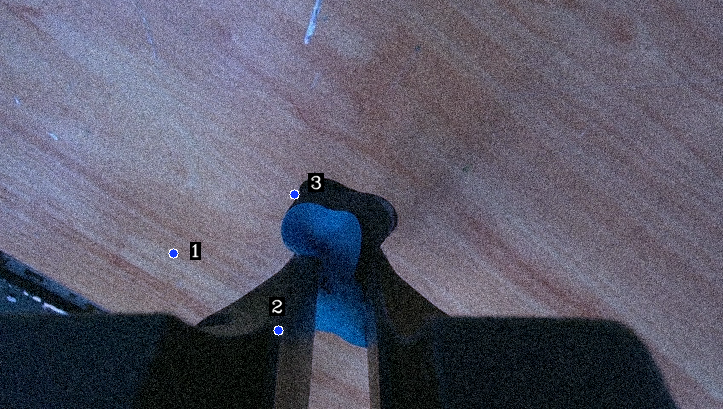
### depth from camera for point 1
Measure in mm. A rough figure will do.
264

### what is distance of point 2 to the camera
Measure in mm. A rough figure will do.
68

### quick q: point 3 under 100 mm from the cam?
no

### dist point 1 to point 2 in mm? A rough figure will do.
229

